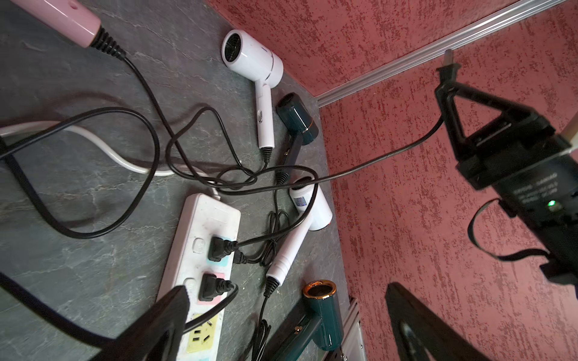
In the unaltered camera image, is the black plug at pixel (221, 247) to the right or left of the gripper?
left
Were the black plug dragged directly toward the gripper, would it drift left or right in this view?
right
